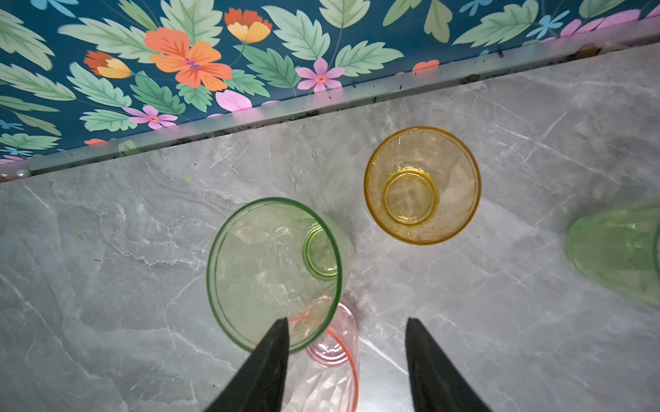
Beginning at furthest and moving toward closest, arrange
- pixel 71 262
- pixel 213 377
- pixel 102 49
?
1. pixel 71 262
2. pixel 213 377
3. pixel 102 49

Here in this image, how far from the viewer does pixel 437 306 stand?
0.244 m

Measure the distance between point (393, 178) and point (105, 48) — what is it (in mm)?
307

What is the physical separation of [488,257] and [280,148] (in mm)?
264

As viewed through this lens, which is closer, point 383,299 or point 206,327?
point 383,299

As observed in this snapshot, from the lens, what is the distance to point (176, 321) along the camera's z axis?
292mm

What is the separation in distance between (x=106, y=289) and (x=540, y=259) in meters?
0.531

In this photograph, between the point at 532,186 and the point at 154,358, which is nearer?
the point at 532,186

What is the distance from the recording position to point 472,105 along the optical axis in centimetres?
26.0

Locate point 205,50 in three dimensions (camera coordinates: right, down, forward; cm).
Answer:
(-14.1, -14.0, 23.2)

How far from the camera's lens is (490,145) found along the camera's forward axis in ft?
0.829

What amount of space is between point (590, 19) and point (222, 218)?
0.472m

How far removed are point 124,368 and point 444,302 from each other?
1.328 feet

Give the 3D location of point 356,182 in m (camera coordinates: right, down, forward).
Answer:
(0.014, -0.018, 0.273)

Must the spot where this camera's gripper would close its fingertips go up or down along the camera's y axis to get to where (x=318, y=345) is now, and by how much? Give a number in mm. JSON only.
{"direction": "down", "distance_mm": 103}

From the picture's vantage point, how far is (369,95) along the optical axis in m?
0.301

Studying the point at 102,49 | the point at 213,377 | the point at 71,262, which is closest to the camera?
the point at 102,49

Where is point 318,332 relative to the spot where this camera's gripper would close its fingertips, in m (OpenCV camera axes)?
(-0.013, 0.017, 0.031)

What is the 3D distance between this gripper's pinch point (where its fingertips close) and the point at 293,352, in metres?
0.054

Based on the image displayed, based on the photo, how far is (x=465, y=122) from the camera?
260 mm

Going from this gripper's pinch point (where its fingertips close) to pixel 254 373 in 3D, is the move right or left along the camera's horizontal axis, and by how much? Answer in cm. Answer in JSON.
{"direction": "left", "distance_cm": 2.4}

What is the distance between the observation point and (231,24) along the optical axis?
210 mm

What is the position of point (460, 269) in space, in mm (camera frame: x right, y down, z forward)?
(121, 69, 244)

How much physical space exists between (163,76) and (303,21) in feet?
0.561

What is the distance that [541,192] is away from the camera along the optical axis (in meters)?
0.239

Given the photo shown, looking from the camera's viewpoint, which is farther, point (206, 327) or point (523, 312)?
point (206, 327)

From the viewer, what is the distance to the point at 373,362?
248 mm
